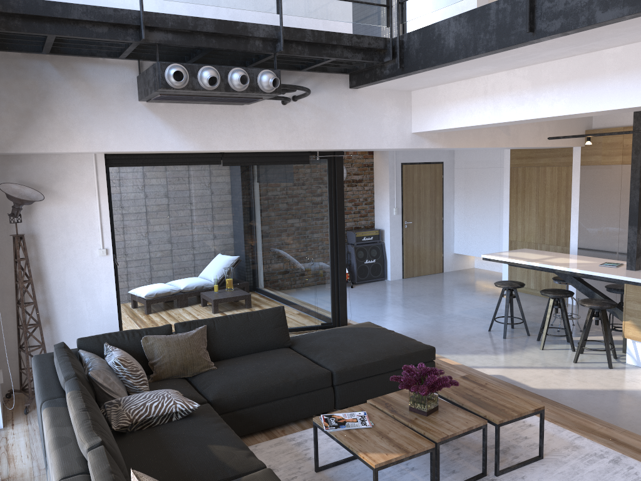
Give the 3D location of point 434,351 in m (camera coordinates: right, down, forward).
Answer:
(0.95, 0.86, 4.66)

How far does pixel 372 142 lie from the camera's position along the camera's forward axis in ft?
19.3

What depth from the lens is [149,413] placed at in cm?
326

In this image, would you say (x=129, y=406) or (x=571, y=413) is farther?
(x=571, y=413)

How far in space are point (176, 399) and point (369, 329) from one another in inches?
86.2

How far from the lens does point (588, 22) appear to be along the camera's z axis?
3.37 metres

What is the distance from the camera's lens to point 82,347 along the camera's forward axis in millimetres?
3987

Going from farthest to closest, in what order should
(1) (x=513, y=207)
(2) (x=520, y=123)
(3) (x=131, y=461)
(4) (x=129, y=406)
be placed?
(1) (x=513, y=207)
(2) (x=520, y=123)
(4) (x=129, y=406)
(3) (x=131, y=461)

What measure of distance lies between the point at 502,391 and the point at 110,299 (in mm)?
3493

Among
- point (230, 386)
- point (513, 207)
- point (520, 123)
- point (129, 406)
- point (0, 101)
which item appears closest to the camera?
point (129, 406)

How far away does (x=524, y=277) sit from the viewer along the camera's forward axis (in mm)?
8758

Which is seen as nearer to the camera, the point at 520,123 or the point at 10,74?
the point at 10,74

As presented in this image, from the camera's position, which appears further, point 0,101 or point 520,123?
point 520,123

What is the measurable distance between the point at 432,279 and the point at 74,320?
6737mm

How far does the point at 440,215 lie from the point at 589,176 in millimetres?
3295

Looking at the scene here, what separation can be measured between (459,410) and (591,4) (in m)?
2.59

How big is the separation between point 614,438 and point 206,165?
450 centimetres

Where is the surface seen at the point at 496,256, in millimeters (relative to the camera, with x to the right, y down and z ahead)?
(2204, 93, 6943)

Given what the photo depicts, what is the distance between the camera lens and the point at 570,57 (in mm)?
4387

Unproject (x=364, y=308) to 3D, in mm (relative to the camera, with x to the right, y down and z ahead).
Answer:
(653, 878, 8208)

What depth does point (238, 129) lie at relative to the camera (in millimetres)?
5140

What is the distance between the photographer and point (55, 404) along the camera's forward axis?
3.12m

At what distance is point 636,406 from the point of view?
4.66m
